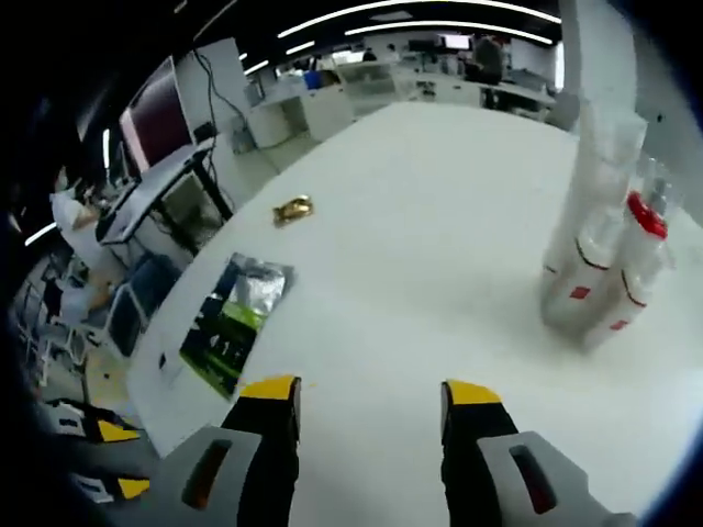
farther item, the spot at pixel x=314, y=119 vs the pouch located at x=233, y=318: The spot at pixel x=314, y=119
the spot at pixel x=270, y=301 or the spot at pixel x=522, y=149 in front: The spot at pixel x=270, y=301
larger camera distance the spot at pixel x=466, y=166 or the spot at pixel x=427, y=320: The spot at pixel x=466, y=166
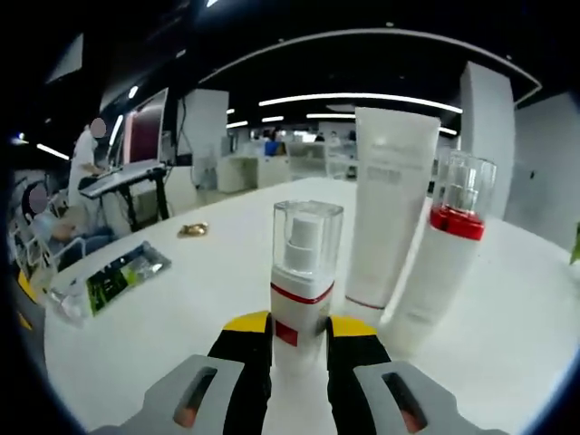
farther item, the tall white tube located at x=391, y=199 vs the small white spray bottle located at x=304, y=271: The tall white tube
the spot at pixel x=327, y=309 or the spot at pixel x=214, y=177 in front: The spot at pixel x=327, y=309
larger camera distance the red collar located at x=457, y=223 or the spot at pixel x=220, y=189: The spot at pixel x=220, y=189
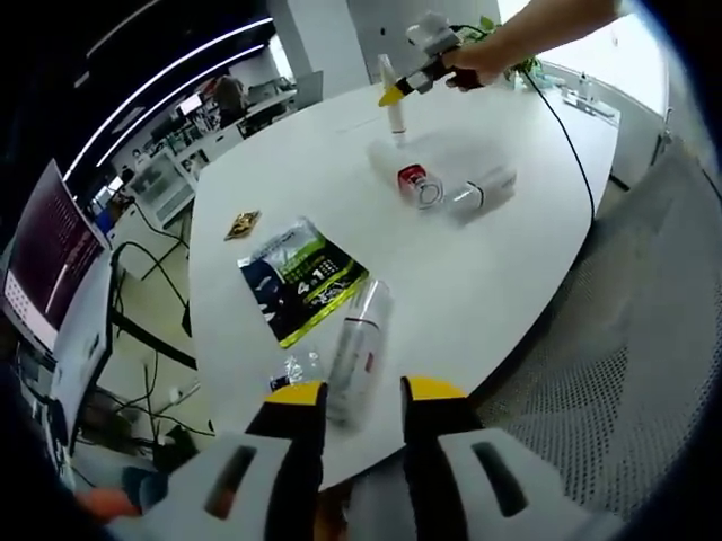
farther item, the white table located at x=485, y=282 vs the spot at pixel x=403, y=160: The spot at pixel x=403, y=160
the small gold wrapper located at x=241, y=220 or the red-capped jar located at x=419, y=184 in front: The red-capped jar
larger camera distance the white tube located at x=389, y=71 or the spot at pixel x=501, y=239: The white tube located at x=389, y=71
